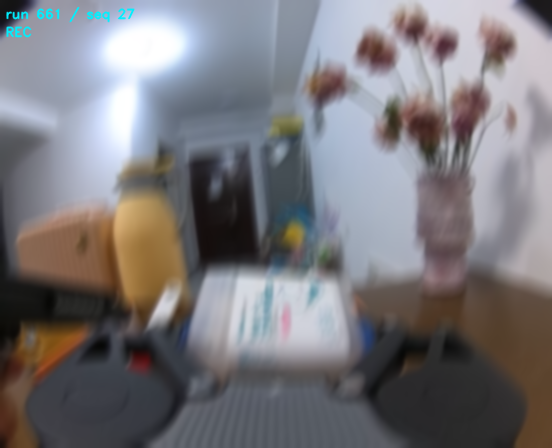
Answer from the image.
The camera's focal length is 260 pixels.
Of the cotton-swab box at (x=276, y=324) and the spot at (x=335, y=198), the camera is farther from the spot at (x=335, y=198).
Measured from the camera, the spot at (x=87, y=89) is 201 centimeters away.
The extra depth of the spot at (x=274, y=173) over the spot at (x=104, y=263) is 254 centimeters.
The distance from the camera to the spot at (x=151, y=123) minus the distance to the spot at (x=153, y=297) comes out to 250 centimeters.
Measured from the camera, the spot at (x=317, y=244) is 194 centimeters away.
